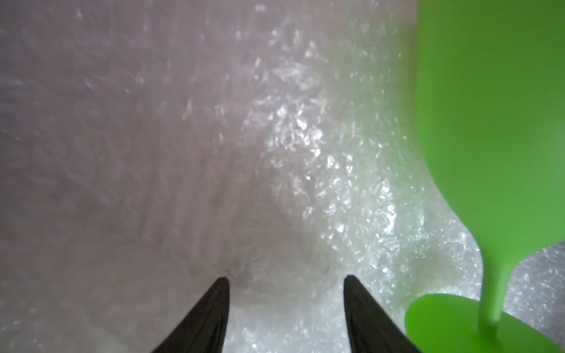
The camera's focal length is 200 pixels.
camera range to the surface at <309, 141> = 10.1cm
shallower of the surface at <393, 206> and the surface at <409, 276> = the surface at <393, 206>
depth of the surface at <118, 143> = 8.8cm
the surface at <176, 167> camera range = 9.6cm
